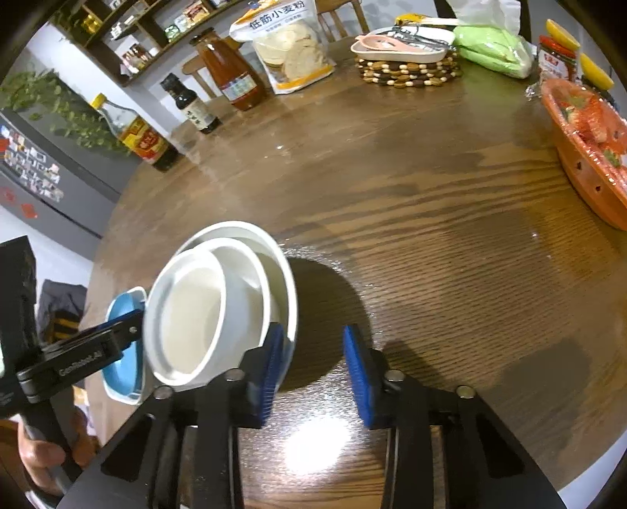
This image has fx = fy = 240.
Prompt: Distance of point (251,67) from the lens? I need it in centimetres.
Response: Its depth is about 30.6 centimetres.

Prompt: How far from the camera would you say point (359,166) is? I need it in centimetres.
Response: Around 20.8 centimetres.

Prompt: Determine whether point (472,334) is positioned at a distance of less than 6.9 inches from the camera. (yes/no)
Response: Yes.

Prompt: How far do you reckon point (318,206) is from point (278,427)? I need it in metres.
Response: It comes to 0.185 metres.

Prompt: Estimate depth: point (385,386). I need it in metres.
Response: Approximately 0.074 metres.

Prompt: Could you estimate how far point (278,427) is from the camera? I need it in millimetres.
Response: Point (278,427) sits about 149 millimetres away.

